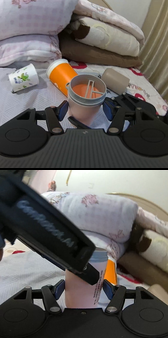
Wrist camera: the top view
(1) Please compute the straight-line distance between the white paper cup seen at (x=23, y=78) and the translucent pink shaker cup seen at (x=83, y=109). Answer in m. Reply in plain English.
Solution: Straight-line distance, the white paper cup seen at (x=23, y=78) to the translucent pink shaker cup seen at (x=83, y=109): 0.192 meters.
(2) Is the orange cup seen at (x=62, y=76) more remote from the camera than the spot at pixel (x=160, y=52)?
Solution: nope
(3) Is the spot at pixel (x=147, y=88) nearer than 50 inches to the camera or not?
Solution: yep
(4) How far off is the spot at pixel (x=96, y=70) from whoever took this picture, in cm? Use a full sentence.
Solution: The spot at pixel (x=96, y=70) appears at a camera distance of 52.5 centimeters.
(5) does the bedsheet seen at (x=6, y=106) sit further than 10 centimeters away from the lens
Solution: yep
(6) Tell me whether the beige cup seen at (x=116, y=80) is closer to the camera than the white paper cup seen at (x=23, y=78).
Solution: nope
